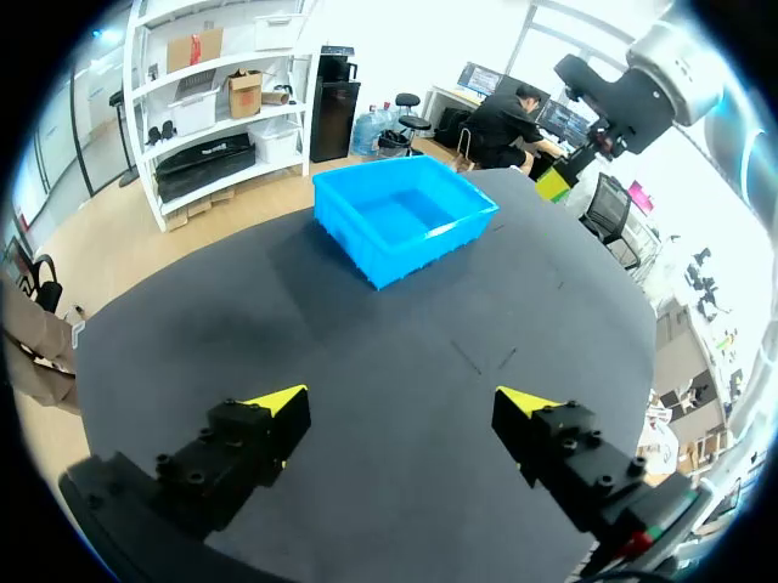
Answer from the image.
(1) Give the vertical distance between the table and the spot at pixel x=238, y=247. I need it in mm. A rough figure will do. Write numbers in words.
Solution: Zero millimetres.
